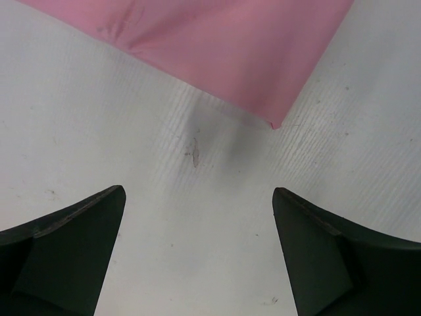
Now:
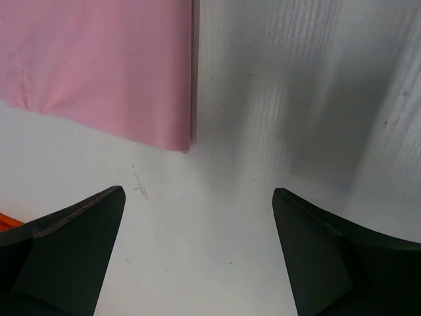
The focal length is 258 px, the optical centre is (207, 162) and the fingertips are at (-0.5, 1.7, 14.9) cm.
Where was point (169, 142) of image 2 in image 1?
[275, 112]
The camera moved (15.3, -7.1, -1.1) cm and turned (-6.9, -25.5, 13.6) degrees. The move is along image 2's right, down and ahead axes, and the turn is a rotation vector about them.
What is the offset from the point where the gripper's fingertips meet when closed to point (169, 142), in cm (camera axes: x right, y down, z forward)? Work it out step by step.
Same point in image 1: (275, 112)
Lens distortion: small
Without the rotation = (275, 112) rotated by (6.9, 25.5, -13.6) degrees = (406, 25)
Parallax in x = 406 - 169 = 237 px
Pixels from centre = 406 - 207 = 199 px
Depth = (focal length * move right - pixels from centre * move ahead) / parallax = (258 * 15.3 - 199 * (-1.1)) / 237 = (3947.4 - (-218.9)) / 237 = 4166.3 / 237 = 17.6 cm
Right of the camera = (x - centre x) * depth / focal length = (169 - 207) * 17.6 / 258 = -2.6 cm
Down from the camera = (y - centre y) * depth / focal length = (142 - 162) * 17.6 / 258 = -1.4 cm
Offset = (right, down, depth) - fingertips = (-2.6, -1.4, 17.6) - (-0.5, 1.7, 14.9) = (-2.1, -3.1, 2.7) cm
Would closing now pinch that exact spot? no
